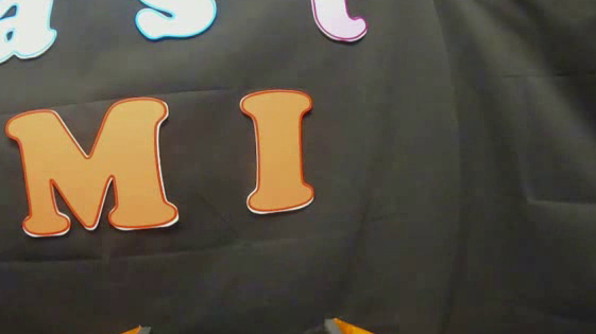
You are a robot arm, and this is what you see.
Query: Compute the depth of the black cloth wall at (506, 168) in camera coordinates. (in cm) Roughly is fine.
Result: 90 centimetres or so.
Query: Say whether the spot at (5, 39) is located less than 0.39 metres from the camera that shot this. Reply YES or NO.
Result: NO
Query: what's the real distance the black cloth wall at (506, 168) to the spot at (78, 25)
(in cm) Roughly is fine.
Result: approx 123 centimetres
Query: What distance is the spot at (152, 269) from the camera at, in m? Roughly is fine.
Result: The depth is 0.75 metres.
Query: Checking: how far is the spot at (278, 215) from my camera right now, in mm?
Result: The camera is 844 millimetres from the spot at (278, 215).
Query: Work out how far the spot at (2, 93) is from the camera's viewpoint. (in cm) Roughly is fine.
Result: 60 centimetres, roughly.
